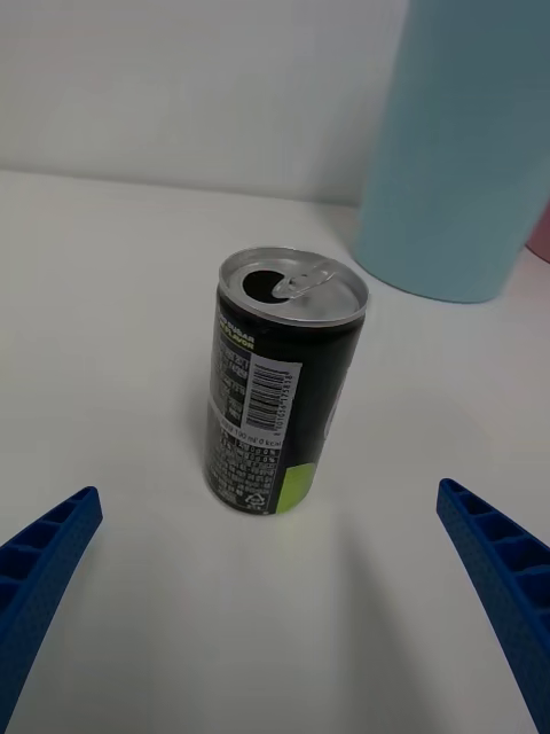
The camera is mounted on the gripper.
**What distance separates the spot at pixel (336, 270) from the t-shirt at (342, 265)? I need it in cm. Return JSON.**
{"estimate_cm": null}

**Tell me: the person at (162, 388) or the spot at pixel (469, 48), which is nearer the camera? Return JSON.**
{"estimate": null}

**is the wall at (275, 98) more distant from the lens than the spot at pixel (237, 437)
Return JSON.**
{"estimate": true}

